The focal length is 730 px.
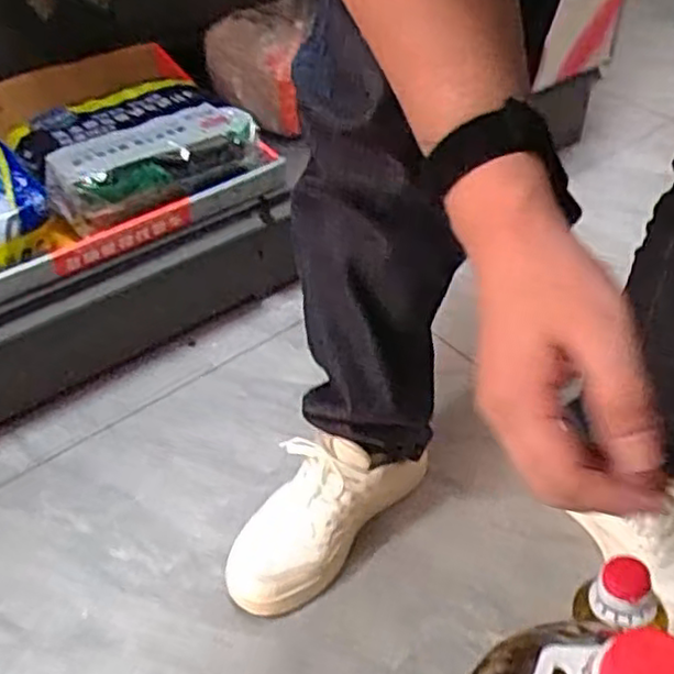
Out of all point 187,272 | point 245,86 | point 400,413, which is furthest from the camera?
point 245,86

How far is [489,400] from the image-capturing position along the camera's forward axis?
12.29 inches

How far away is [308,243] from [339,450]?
0.671 ft

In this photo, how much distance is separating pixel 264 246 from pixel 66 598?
46.1cm

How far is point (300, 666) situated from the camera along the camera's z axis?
642mm

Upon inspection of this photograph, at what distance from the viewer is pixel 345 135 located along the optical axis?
47.7 centimetres

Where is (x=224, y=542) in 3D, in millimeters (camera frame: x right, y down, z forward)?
(-114, 211, 743)

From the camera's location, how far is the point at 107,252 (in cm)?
79.7

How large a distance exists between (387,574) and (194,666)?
0.197 metres

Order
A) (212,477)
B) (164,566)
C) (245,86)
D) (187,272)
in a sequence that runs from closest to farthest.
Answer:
(164,566), (212,477), (187,272), (245,86)

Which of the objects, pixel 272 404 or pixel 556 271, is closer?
pixel 556 271

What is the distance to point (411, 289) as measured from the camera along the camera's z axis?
58.4cm

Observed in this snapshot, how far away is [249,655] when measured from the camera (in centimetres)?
65.1

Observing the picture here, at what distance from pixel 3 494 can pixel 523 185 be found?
2.229ft

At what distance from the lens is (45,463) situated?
81.3 centimetres

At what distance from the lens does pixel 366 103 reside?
46.5 cm

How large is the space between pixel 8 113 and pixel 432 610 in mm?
744

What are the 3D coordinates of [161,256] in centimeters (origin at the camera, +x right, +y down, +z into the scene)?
(-19.4, -8.7, 83.4)

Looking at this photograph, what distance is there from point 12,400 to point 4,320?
4.88 inches

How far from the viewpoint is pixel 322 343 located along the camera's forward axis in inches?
24.62

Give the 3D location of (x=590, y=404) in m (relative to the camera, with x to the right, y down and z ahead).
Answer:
(0.099, 0.026, 0.279)

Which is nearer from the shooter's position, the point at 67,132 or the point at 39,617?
the point at 39,617
